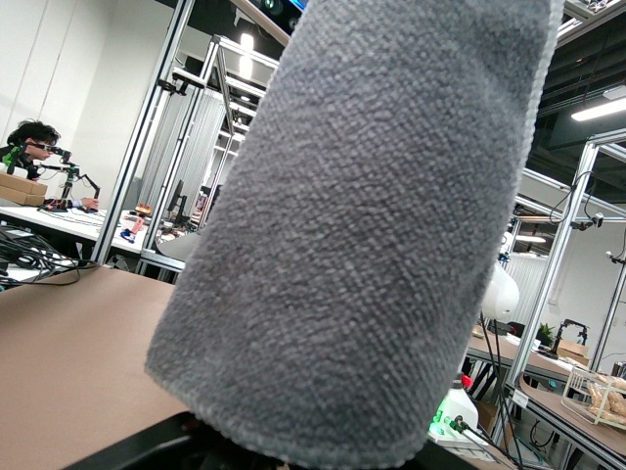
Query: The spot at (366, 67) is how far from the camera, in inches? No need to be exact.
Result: Roughly 3 in from the viewpoint.
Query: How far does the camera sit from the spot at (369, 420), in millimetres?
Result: 72 mm.
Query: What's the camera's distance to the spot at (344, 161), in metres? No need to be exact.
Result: Somewhere near 0.07 m.
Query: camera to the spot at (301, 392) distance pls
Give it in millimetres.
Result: The depth is 70 mm.
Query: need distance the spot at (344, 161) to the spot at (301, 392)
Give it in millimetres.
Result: Estimated: 44 mm.
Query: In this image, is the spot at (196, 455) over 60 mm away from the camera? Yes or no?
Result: Yes
